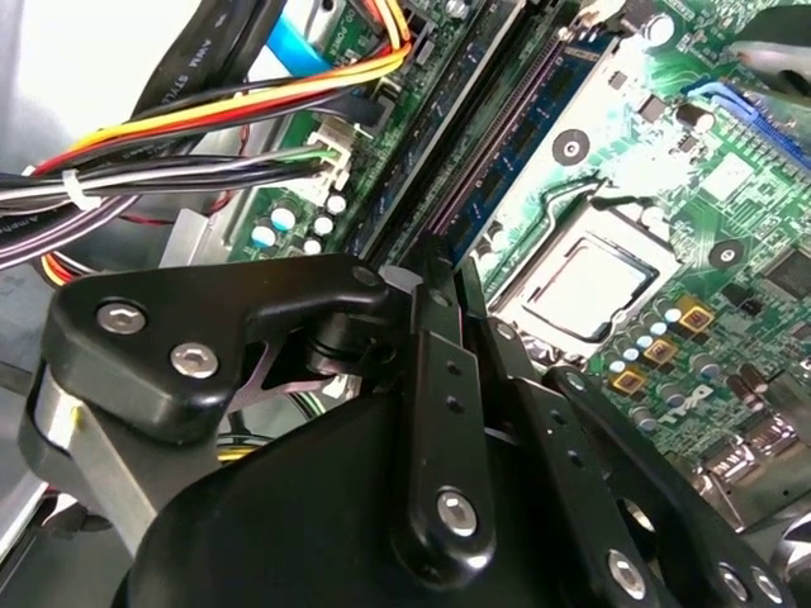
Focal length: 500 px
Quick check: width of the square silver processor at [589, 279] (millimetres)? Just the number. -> 54
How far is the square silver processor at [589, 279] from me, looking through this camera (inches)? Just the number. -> 7.1
